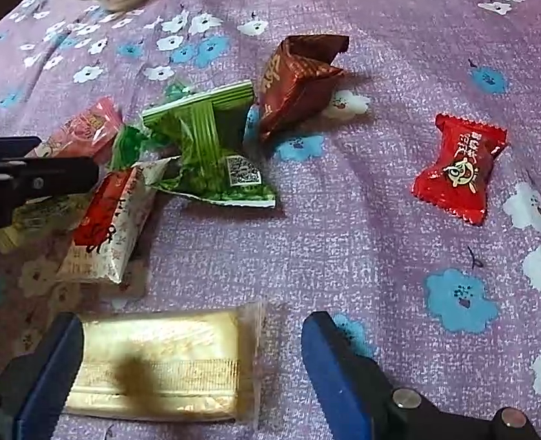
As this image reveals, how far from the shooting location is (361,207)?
14.9cm

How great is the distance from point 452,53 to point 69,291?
0.755ft

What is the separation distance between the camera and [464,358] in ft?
0.363

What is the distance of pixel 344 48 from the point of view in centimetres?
17.9

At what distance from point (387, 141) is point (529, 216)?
69mm

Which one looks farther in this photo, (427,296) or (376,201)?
(376,201)

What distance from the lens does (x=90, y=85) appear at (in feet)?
0.813

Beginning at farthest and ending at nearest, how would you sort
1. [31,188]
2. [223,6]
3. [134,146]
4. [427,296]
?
[223,6] → [134,146] → [31,188] → [427,296]

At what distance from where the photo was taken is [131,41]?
27.0 centimetres

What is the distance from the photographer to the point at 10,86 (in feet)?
0.951

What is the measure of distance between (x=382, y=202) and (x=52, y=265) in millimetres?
148

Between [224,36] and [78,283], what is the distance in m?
0.172

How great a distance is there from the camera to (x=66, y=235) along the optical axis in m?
0.174

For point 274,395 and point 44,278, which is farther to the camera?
point 44,278

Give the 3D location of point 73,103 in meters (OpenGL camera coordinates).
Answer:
(-0.133, 0.082, -0.240)

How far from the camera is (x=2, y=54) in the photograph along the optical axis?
1.169ft

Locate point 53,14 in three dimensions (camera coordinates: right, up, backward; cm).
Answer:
(-26.5, 26.7, -40.2)

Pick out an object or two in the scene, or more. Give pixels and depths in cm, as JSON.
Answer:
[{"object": "red candy", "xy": [458, 168], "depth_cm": 14.0}, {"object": "red-and-white packet", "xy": [111, 226], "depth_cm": 14.7}, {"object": "pink packet", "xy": [85, 132], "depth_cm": 19.1}, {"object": "dark red bag", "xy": [297, 77], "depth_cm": 16.2}, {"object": "golden biscuit pack", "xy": [163, 365], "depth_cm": 12.0}]
